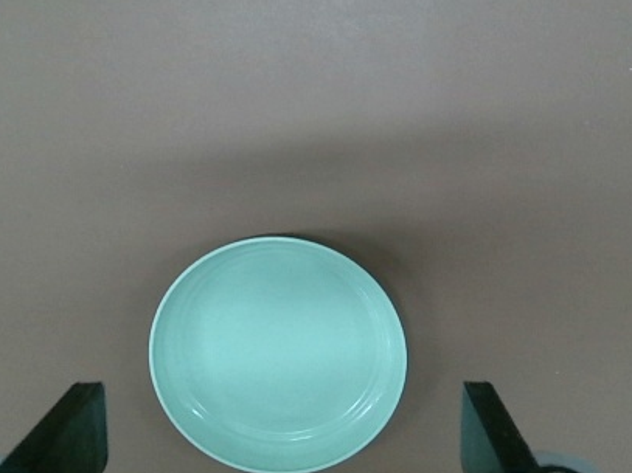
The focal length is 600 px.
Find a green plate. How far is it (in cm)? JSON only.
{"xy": [278, 359], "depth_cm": 47.7}
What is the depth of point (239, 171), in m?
0.455
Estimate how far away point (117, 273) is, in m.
0.472
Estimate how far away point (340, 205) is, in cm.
45.8
